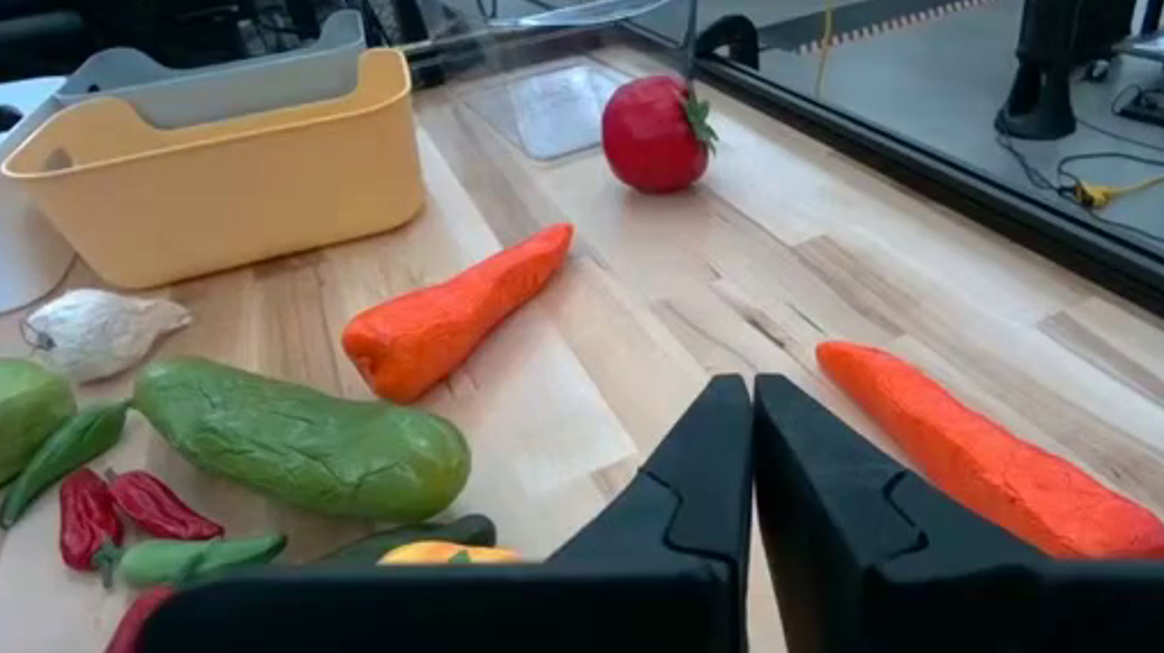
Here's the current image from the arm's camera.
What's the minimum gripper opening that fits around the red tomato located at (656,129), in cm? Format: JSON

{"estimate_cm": 6.6}

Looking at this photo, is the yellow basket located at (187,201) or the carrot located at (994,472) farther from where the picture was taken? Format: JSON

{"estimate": "yellow basket"}

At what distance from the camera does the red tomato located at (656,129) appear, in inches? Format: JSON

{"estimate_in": 17.0}

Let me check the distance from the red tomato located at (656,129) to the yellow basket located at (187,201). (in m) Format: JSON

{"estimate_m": 0.255}

